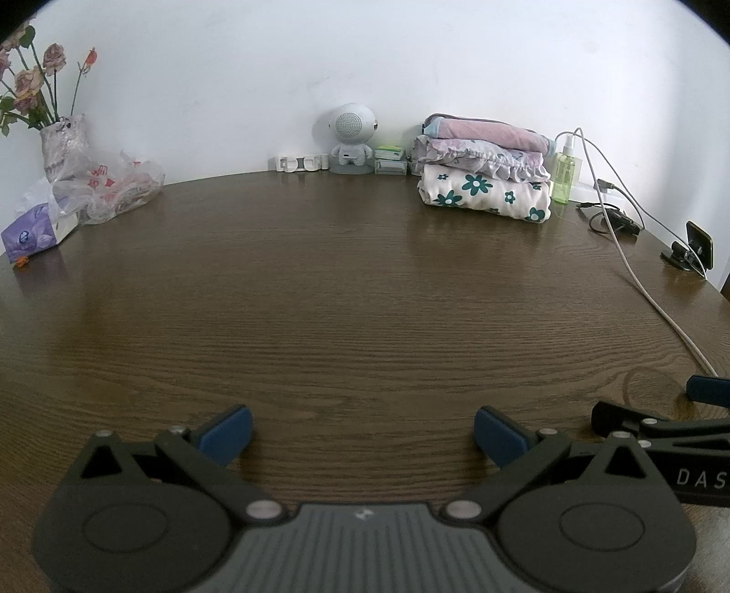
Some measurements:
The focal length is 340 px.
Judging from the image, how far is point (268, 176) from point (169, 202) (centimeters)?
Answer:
approximately 19.4 centimeters
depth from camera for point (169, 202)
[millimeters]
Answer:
approximately 495 millimeters
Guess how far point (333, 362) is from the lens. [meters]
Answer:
approximately 0.206 meters
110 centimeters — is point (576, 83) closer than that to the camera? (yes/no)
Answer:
yes
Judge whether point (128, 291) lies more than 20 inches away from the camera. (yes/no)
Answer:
no
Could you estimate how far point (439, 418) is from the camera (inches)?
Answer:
approximately 6.8 inches
